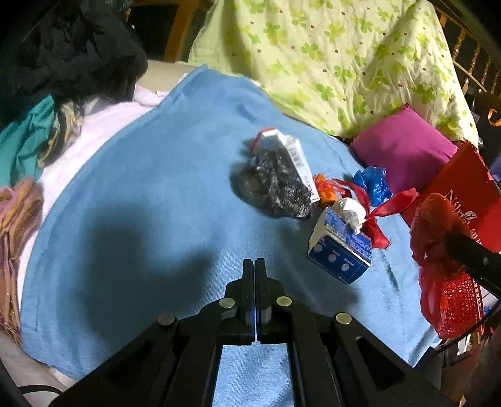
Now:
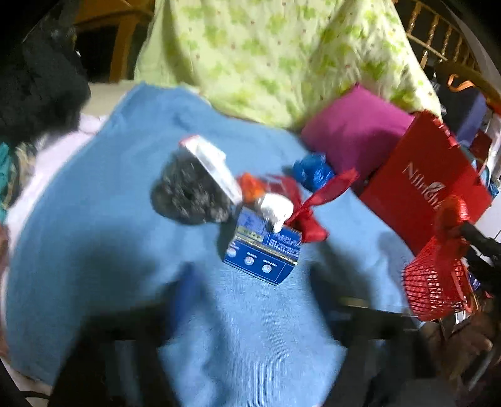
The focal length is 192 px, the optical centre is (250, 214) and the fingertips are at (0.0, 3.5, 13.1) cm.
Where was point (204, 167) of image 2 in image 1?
[293, 161]
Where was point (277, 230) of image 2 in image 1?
[357, 233]
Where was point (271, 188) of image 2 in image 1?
[345, 193]
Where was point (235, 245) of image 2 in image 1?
[323, 241]
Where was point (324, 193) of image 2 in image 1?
[389, 206]
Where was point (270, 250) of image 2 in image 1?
[351, 250]
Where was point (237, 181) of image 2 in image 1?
[313, 181]
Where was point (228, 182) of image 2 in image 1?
[309, 180]
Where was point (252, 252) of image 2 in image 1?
[337, 250]
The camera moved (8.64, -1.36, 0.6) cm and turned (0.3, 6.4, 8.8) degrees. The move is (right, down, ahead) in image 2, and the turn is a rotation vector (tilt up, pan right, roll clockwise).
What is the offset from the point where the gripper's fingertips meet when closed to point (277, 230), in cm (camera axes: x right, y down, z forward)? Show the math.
Match in image 1: (357, 233)
Lens distortion: too large to triangulate
Depth by eye ≈ 24.2 cm
Right of the camera = (x - centre x) · depth / focal length = (277 - 250) · 24.2 / 192 = 3.4 cm
Down from the camera = (y - centre y) · depth / focal length = (230 - 214) · 24.2 / 192 = 2.0 cm
Offset = (right, down, depth) - fingertips = (3.4, 2.0, 24.2) - (0.0, 3.5, 13.1) = (3.4, -1.5, 11.1) cm
Between the fingers? no
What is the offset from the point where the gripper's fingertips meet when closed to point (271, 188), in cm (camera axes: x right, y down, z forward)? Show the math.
Match in image 1: (345, 193)
Lens distortion: too large to triangulate
Depth by eye ≈ 31.2 cm
Right of the camera = (x - centre x) · depth / focal length = (271 - 250) · 31.2 / 192 = 3.4 cm
Down from the camera = (y - centre y) · depth / focal length = (188 - 214) · 31.2 / 192 = -4.2 cm
Offset = (right, down, depth) - fingertips = (3.4, -4.2, 31.2) - (0.0, 3.5, 13.1) = (3.4, -7.7, 18.1) cm
Between the fingers? no
